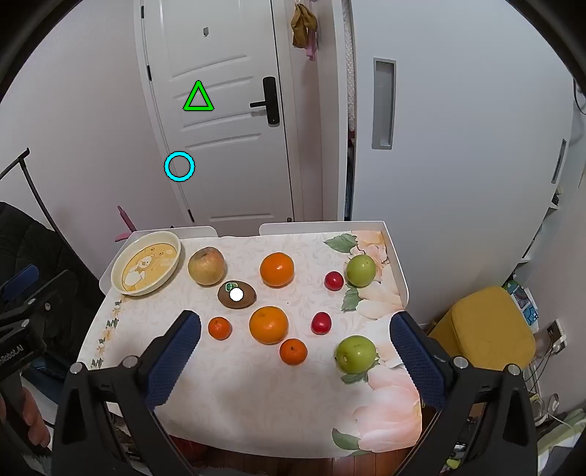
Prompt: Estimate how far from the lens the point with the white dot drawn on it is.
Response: 34.9 centimetres

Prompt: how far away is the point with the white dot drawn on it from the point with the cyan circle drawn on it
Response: 125.9 centimetres

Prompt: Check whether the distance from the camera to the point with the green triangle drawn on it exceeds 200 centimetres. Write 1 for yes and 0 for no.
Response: 0

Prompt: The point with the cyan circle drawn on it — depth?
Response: 124.1 centimetres

